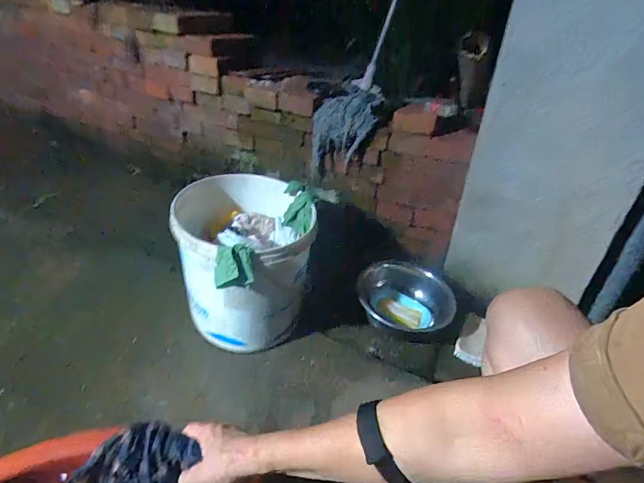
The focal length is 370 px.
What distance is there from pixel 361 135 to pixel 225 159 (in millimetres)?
488

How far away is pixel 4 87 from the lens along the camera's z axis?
4.391 ft

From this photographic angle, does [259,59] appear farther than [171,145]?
No

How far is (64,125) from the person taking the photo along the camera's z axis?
128.3 cm

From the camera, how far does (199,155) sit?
1.17 m

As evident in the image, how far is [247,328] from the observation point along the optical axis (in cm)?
69.3

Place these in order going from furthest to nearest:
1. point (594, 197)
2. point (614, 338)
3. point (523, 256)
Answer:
point (523, 256), point (594, 197), point (614, 338)

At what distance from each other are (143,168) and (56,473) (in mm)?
1011

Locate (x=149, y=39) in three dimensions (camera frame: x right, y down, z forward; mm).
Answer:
(-477, -559, 1030)

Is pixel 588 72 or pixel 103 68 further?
pixel 103 68

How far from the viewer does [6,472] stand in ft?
1.39

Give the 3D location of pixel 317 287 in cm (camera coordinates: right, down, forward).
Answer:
(-1.0, 10.6, 86.6)

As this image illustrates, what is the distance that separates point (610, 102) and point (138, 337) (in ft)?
3.18

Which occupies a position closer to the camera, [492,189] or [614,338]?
[614,338]

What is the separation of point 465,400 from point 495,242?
0.59 m

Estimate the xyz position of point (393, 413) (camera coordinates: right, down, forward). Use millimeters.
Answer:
(69, 165, 358)

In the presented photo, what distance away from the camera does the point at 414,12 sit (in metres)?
0.81

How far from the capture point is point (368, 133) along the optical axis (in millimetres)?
864

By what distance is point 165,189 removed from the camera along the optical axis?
131.3 cm

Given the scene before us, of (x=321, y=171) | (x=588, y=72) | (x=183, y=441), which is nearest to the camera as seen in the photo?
(x=183, y=441)

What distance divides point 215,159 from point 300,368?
2.401 ft

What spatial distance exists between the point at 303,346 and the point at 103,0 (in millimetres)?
1090

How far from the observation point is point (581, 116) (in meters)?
0.67
